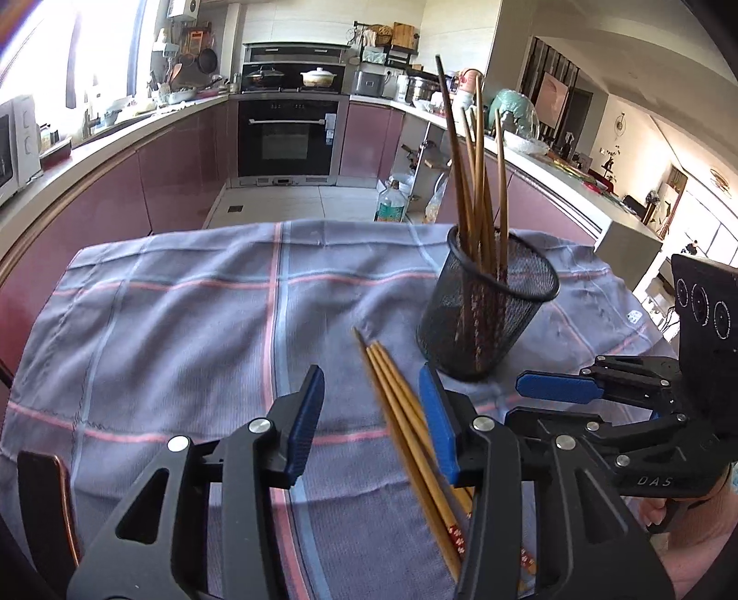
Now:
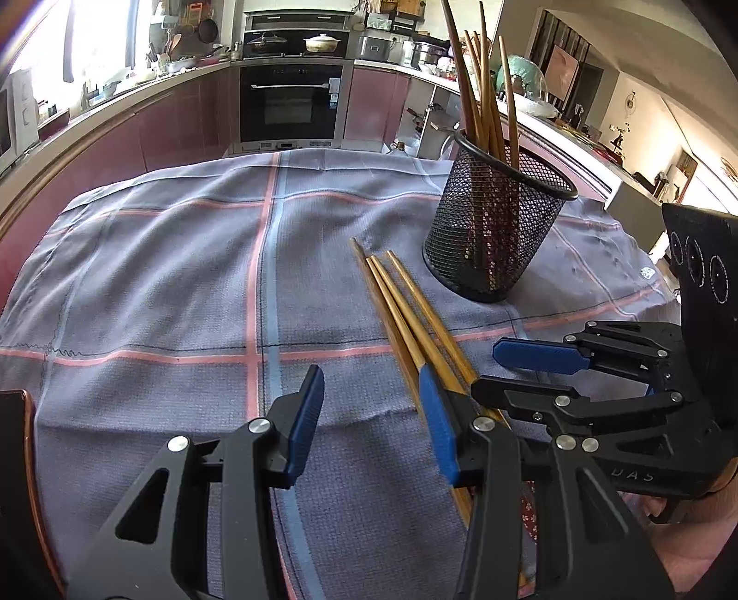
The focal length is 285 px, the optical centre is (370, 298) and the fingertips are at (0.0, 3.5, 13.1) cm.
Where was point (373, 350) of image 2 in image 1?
[374, 435]
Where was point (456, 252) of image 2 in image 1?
[447, 336]
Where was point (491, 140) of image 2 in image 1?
[482, 232]
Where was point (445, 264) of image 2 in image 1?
[437, 348]
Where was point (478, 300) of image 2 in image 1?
[466, 380]
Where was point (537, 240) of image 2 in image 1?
[522, 326]
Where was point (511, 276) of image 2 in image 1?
[497, 357]
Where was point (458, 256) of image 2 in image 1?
[449, 341]
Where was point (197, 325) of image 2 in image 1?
[222, 412]
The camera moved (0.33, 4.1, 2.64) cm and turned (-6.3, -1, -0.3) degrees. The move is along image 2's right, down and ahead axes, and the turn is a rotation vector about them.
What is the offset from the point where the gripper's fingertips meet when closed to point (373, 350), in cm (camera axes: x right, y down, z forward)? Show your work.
In image 1: (374, 435)
Lens distortion: too large to triangulate
Estimated depth ≈ 15.1 cm
Right of the camera = (x - centre x) · depth / focal length = (373 - 370) · 15.1 / 285 = 0.2 cm
Down from the camera = (y - centre y) · depth / focal length = (350 - 298) · 15.1 / 285 = 2.8 cm
From the fingertips = (right, down, depth) - fingertips = (0.2, 2.8, 15.1) - (0.0, 3.5, 13.1) = (0.2, -0.7, 2.0) cm
Would closing now pinch that exact spot? no
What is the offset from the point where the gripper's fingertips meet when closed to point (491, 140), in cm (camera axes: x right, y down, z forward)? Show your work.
In image 1: (482, 232)
Lens distortion: too large to triangulate
Estimated depth ≈ 16.6 cm
Right of the camera ≈ 8.6 cm
Down from the camera ≈ -11.3 cm
From the fingertips = (right, down, depth) - fingertips = (8.6, -11.3, 16.6) - (0.0, 3.5, 13.1) = (8.6, -14.8, 3.5) cm
Would closing now pinch that exact spot? no
